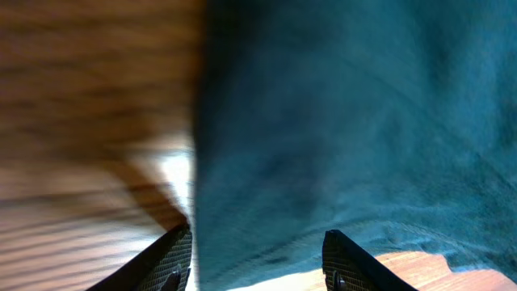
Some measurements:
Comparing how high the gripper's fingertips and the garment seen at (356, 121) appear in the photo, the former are lower.
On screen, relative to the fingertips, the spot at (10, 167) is higher.
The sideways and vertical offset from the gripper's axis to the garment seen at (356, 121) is 0.034 m to the right and 0.040 m up.
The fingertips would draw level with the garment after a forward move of 0.014 m.
